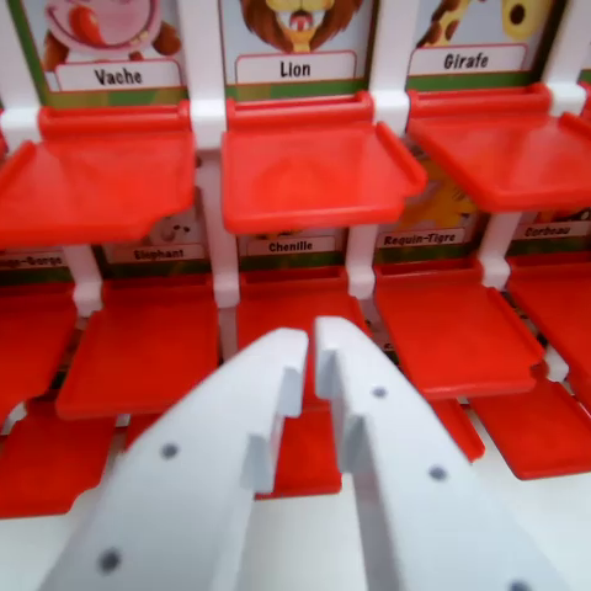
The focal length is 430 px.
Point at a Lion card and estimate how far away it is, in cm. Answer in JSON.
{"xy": [289, 48], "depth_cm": 7.3}
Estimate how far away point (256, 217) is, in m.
0.05
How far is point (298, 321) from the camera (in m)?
0.09
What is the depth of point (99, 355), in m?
0.08
